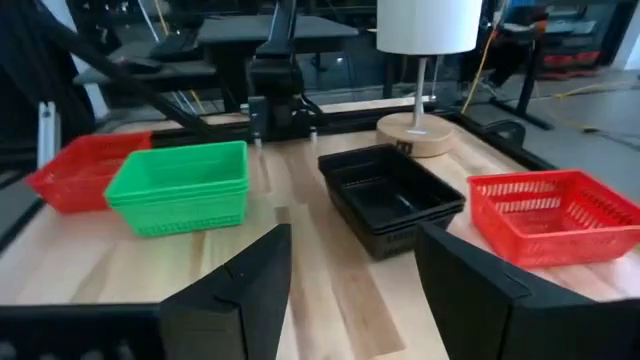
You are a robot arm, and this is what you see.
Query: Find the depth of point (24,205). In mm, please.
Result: 450 mm
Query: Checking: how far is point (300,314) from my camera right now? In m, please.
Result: 0.30 m
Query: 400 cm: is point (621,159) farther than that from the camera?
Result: No
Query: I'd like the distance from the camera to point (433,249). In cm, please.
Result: 9 cm
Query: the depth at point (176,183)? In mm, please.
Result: 462 mm
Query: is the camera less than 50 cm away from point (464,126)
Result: No
